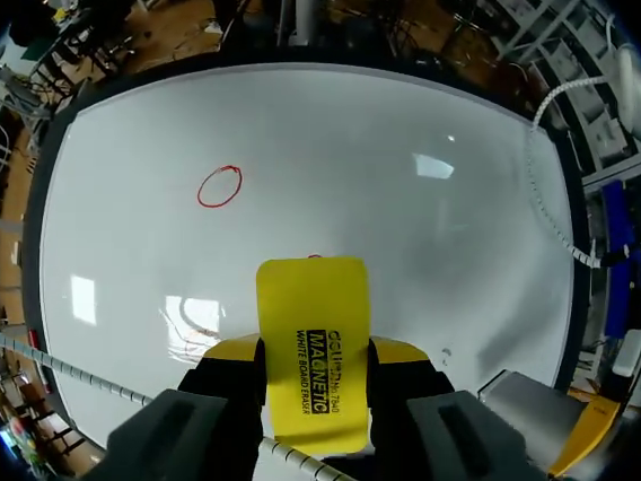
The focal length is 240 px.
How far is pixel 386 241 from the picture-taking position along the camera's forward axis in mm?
209

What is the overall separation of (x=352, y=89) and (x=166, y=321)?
1.022 ft

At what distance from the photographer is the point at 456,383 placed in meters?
0.196

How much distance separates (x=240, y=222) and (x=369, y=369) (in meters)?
0.164

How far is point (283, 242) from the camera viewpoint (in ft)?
0.667

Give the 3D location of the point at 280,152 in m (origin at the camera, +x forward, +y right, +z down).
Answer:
(0.212, -0.038, -0.082)

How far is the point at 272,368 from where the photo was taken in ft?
0.288

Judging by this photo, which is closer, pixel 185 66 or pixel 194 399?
pixel 194 399

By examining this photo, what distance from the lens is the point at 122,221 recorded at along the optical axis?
0.639 feet

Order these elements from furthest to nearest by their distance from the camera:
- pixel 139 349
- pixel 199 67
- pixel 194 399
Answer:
pixel 199 67, pixel 139 349, pixel 194 399

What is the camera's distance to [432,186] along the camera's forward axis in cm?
21.8

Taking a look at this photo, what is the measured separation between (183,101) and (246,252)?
0.203 m

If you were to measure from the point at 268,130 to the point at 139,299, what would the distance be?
0.219 m

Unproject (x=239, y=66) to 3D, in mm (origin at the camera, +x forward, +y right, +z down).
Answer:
(222, -98, -213)

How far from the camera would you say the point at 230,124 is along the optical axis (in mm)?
213

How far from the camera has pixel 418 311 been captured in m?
0.203

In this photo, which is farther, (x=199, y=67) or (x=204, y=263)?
(x=199, y=67)
